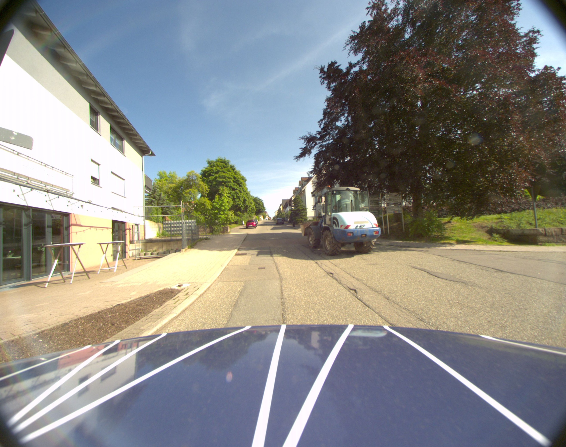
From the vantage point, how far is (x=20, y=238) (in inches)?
252

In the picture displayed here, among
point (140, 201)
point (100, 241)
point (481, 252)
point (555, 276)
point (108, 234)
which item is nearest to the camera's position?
point (555, 276)

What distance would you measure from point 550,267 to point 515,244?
5083 mm

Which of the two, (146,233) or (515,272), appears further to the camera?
(146,233)

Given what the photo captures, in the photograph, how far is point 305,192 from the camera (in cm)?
4427

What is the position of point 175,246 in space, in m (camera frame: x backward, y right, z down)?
(-14.27, -7.80, 1.47)

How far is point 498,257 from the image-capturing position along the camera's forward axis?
293 inches

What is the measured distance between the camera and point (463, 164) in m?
9.58

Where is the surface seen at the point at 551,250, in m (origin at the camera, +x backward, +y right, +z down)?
(-8.45, 11.39, 1.06)

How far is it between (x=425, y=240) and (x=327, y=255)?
23.6 feet

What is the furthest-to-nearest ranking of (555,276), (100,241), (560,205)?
(560,205), (100,241), (555,276)

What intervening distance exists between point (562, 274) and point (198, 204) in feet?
87.5

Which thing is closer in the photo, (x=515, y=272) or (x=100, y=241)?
(x=515, y=272)

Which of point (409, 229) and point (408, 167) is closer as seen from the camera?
point (408, 167)

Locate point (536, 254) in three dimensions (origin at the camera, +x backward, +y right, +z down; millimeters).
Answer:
(-7753, 9842, 1126)

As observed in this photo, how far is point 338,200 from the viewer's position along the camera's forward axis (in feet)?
24.2

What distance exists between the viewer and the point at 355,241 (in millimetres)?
6561

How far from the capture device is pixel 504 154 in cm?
791

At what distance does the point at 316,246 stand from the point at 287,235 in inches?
372

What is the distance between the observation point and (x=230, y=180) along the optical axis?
28.0 meters

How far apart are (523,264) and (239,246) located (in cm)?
1181

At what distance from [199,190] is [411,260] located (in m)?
23.9

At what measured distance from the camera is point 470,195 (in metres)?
9.86
